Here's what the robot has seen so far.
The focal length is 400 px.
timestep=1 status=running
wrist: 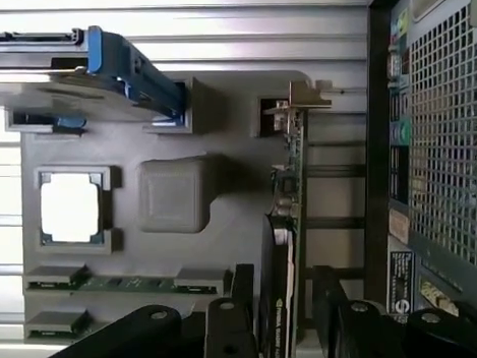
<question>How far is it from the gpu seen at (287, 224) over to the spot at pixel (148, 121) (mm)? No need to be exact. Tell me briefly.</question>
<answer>roughly 134 mm</answer>
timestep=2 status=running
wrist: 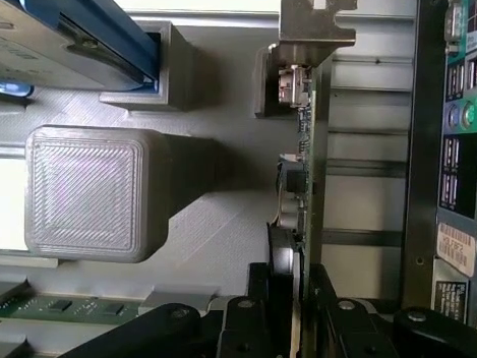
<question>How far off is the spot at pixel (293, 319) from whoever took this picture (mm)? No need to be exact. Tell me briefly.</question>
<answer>Somewhere near 138 mm.</answer>
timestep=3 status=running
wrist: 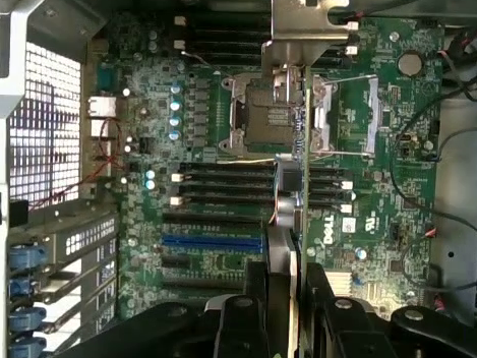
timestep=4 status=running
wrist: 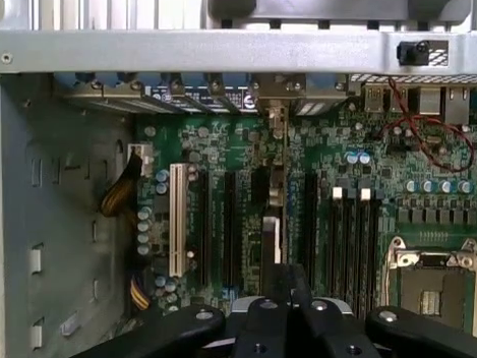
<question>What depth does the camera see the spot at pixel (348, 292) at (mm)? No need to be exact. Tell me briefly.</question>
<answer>Depth: 309 mm.</answer>
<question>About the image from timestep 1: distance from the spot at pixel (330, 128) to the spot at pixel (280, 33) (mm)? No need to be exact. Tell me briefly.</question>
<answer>It's about 81 mm.</answer>
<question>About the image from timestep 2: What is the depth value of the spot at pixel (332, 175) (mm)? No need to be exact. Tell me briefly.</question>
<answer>226 mm or so.</answer>
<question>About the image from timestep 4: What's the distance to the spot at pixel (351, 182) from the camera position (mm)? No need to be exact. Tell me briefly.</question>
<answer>Close to 306 mm.</answer>
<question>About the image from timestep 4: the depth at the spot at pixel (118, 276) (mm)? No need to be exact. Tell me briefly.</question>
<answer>The camera is 308 mm from the spot at pixel (118, 276).</answer>
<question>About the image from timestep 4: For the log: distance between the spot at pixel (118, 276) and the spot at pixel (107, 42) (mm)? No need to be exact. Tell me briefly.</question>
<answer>Best guess: 201 mm.</answer>
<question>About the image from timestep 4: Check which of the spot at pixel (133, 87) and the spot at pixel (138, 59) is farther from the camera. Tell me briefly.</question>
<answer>The spot at pixel (133, 87), I'd say.</answer>
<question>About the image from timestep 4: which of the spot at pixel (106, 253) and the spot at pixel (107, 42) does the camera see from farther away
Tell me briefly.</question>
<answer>The spot at pixel (106, 253) is more distant.</answer>
